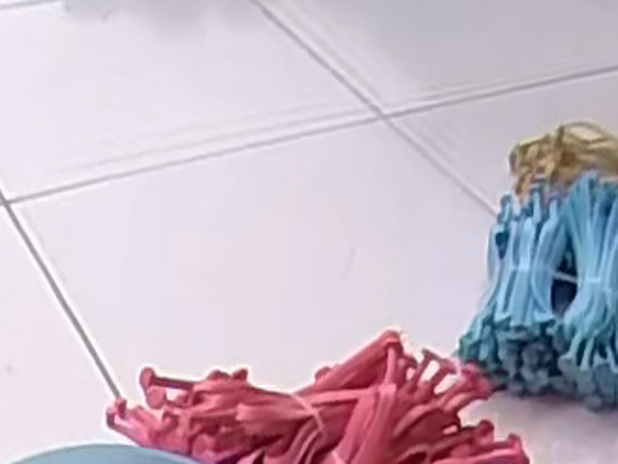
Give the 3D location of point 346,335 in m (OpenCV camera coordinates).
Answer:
(0.048, 0.131, 1.533)

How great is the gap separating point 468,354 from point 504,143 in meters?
0.517

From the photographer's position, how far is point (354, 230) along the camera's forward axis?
1335 millimetres

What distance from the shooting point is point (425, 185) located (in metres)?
1.301

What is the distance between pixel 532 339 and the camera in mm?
846

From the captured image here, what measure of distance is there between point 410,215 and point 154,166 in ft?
1.163

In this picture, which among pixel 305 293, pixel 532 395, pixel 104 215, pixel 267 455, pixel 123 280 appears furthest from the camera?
pixel 305 293

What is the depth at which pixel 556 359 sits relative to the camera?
2.765ft

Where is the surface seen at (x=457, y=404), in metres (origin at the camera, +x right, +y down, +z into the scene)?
(0.092, 0.108, 0.755)

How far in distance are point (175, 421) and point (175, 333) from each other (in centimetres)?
73.7

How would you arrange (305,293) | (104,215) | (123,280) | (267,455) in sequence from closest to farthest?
(267,455), (104,215), (123,280), (305,293)

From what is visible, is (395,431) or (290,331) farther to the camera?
(290,331)

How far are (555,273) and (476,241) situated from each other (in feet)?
1.817

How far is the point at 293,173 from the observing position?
119.3 centimetres

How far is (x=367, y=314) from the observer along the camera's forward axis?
4.937 ft

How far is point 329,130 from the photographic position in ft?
3.725

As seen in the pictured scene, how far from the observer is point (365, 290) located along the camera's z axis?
1457mm

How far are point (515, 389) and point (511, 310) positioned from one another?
0.056 m

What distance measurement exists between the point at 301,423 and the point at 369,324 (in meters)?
0.805

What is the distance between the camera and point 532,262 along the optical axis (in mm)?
913

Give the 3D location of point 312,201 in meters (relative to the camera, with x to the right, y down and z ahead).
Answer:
(0.004, -0.031, 1.256)

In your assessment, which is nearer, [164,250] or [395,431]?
[395,431]

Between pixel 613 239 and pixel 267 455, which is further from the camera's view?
pixel 613 239
